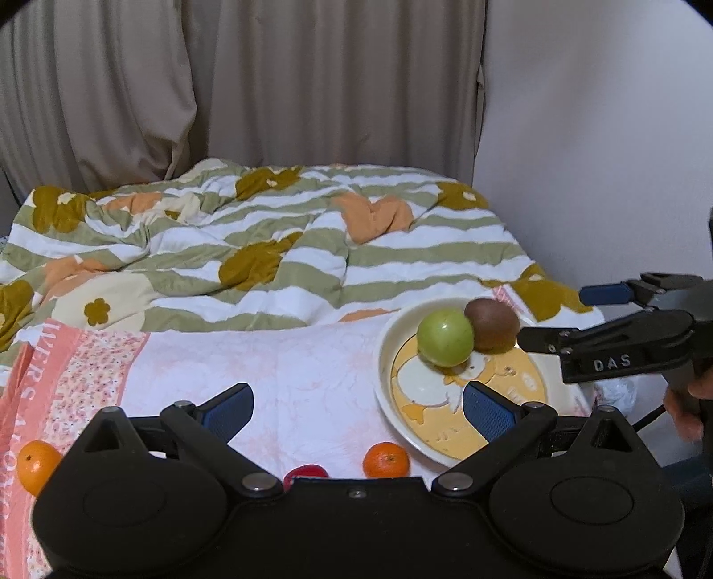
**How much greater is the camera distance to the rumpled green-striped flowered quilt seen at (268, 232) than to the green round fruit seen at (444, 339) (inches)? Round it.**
20in.

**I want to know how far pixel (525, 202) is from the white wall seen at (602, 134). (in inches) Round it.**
16in.

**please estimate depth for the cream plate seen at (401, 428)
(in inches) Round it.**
9in.

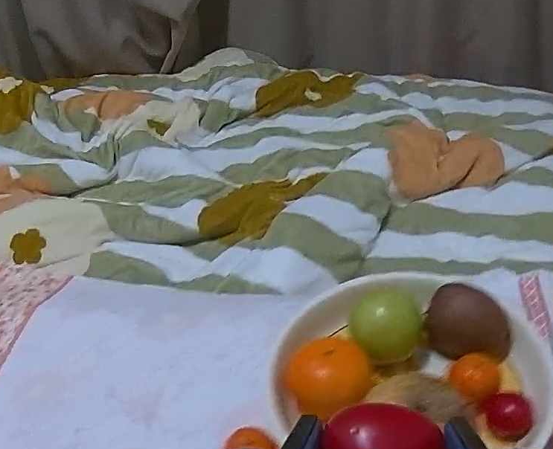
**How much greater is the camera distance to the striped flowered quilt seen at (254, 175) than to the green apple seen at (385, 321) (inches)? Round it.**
24in.

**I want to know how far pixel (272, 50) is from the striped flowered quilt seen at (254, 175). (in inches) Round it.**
25in.

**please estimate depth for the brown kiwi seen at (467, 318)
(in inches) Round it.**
15in.

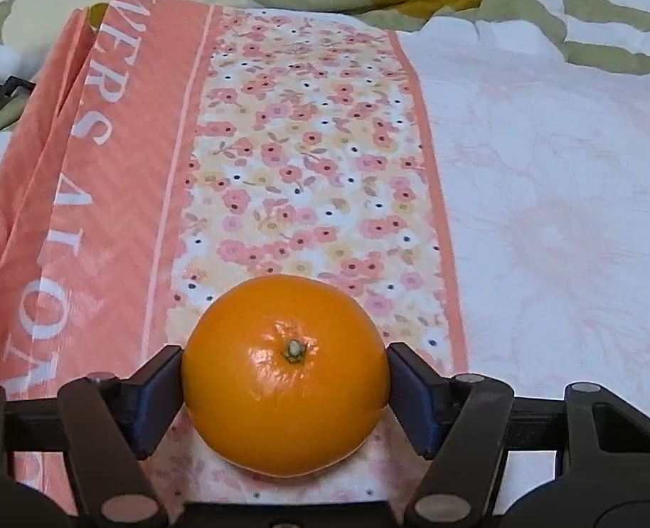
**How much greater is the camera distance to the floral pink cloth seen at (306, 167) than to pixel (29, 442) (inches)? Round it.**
5in.

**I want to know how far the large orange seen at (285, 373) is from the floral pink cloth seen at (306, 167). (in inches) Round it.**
5in.

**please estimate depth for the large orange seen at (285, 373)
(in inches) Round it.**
5in.

